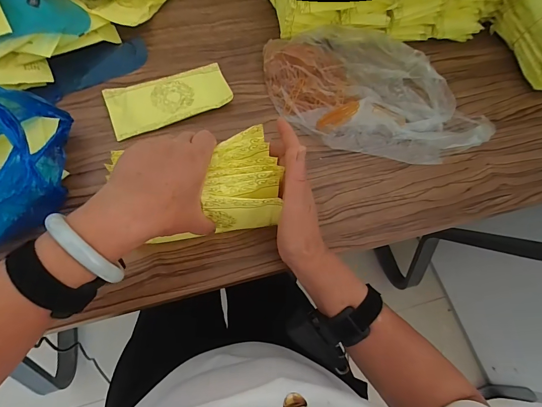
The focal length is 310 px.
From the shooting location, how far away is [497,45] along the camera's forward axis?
0.565 meters

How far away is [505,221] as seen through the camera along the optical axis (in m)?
0.650

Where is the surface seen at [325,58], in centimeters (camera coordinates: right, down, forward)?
(8.5, -22.7, 48.6)

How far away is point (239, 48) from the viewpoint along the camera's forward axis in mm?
520

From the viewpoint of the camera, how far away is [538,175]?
0.445 meters

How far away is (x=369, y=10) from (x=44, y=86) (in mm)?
503

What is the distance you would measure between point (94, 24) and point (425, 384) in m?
0.642

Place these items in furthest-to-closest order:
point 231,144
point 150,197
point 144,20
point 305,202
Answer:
point 144,20 → point 231,144 → point 305,202 → point 150,197

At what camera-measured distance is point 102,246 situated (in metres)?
0.233

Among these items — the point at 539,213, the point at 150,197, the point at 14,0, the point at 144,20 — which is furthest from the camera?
the point at 539,213

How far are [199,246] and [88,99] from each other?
11.21 inches

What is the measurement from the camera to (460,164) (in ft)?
1.479

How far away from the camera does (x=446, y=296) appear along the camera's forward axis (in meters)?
1.162

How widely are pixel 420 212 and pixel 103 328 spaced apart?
3.458 ft

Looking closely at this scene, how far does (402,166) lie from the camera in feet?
1.457

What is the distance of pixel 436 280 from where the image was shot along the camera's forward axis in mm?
1175

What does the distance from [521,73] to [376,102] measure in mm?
303

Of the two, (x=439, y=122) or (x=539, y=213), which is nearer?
(x=439, y=122)

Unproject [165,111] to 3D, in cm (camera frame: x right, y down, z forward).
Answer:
(-15.3, -13.3, 44.9)

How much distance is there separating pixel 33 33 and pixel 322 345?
0.564 metres

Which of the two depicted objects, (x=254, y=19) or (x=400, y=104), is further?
(x=254, y=19)

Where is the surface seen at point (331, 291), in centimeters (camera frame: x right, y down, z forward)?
(6.2, 9.0, 31.7)

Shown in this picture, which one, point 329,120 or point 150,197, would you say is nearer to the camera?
point 150,197
